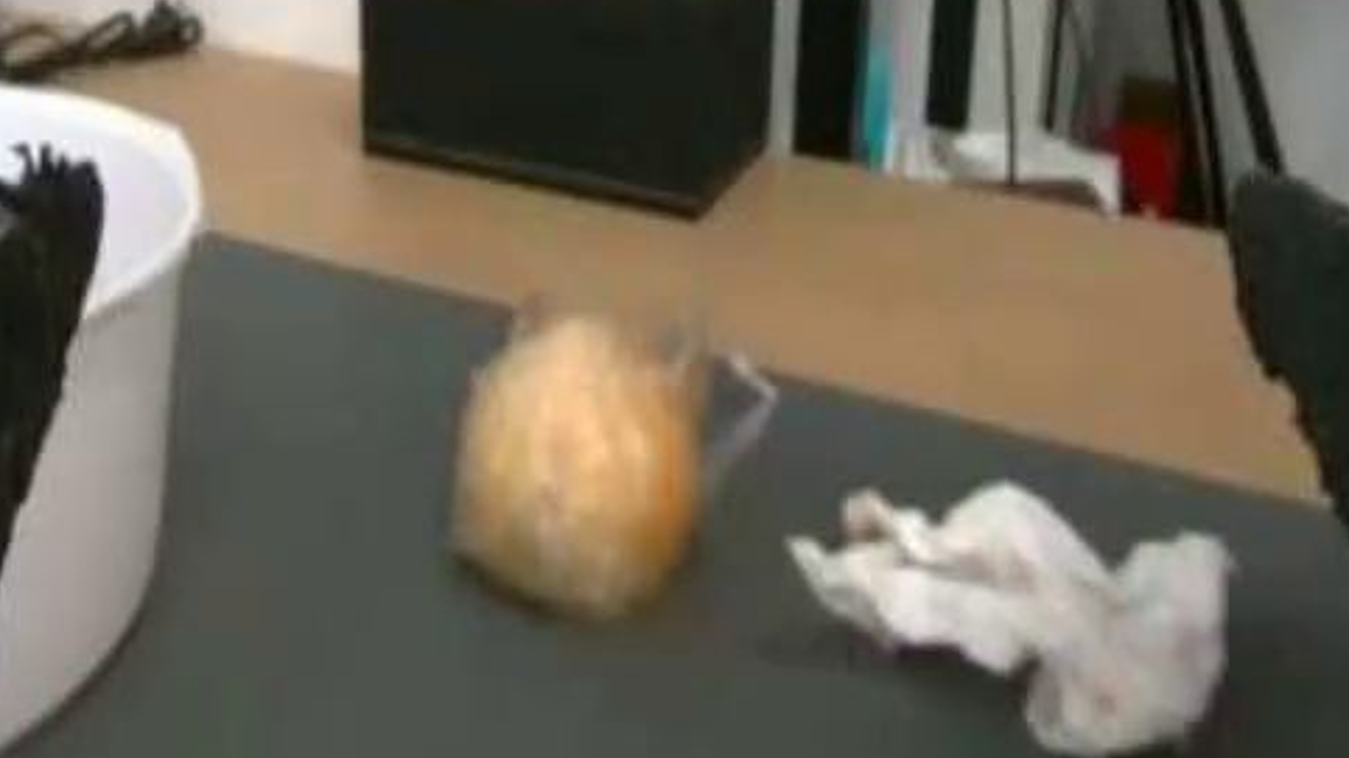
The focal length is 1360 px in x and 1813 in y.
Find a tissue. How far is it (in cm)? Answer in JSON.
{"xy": [1036, 599], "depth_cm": 38.3}
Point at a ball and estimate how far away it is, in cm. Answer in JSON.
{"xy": [580, 457], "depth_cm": 39.7}
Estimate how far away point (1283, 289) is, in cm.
11.6
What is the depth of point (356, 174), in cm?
73.3
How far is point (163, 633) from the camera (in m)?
0.402
